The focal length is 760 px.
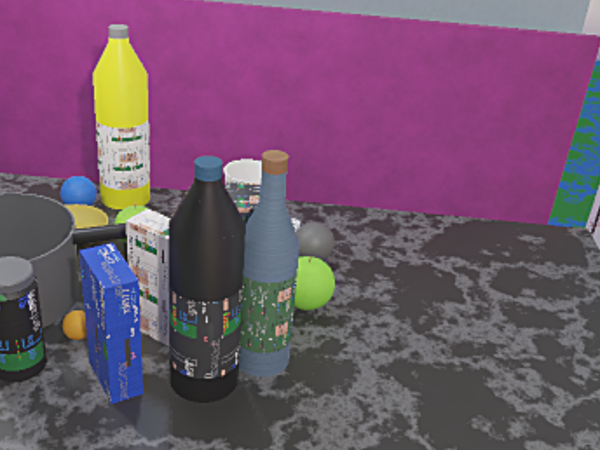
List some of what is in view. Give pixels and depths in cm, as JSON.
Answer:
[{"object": "bottle", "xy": [122, 122], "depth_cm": 124.3}, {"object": "ball", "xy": [79, 190], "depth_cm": 127.2}, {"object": "pot", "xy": [0, 236], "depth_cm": 114.1}]

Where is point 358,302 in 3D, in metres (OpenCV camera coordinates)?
(0.088, 0.118, 1.145)

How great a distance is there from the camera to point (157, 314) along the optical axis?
1.006 metres

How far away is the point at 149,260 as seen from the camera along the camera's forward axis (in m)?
0.970

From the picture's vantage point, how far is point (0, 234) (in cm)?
113.9

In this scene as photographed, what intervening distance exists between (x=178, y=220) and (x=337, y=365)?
1.074ft

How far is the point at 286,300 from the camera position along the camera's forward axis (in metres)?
0.937

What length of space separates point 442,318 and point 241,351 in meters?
0.326

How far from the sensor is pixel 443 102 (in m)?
1.565

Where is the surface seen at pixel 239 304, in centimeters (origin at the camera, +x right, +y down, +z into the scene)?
(-7.2, 9.4, 89.6)

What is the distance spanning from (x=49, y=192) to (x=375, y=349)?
0.676m

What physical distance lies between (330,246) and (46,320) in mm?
442

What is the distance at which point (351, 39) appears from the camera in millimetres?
1509

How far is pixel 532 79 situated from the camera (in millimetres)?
1533

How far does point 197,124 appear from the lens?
161.7 cm
